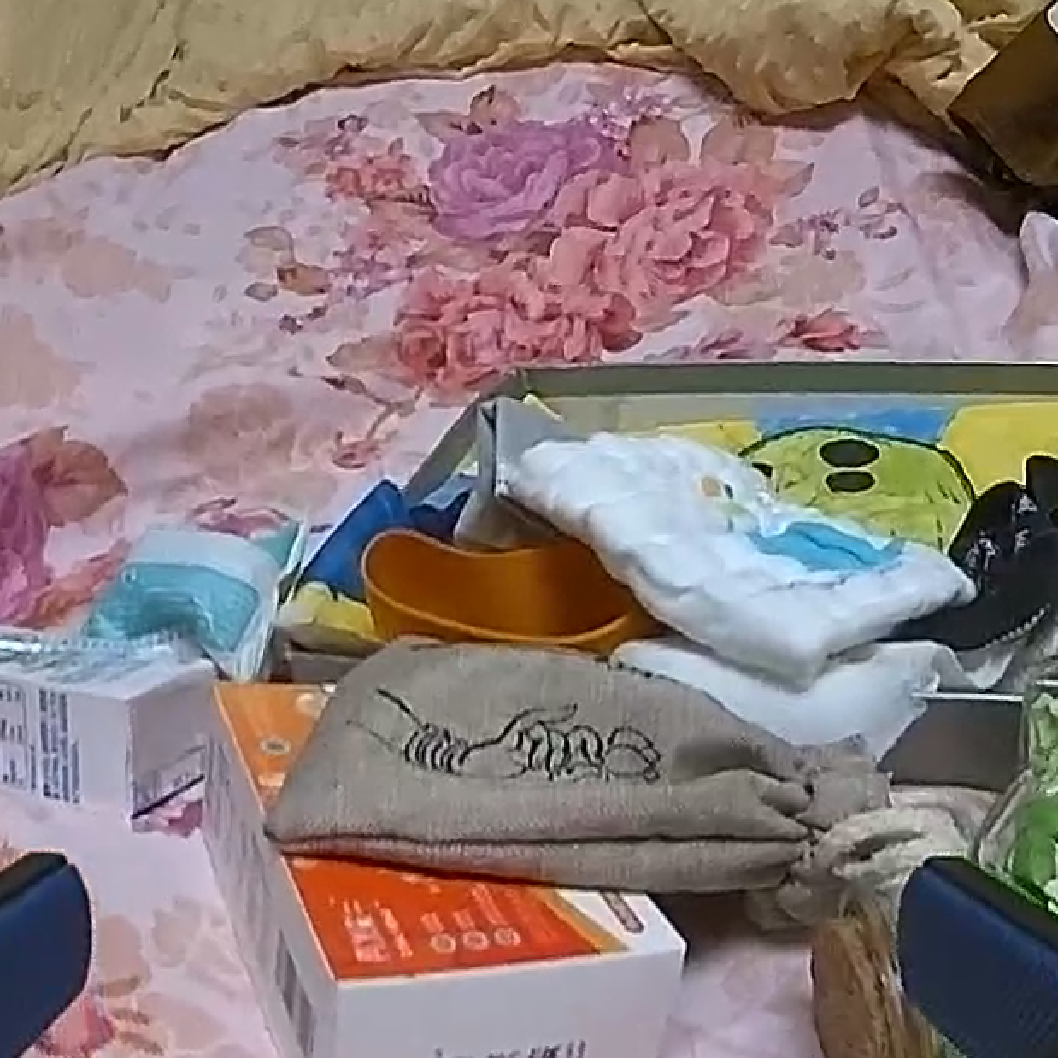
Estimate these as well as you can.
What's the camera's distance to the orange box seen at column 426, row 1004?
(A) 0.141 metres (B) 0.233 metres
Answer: B
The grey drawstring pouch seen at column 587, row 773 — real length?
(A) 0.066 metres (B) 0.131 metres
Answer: B
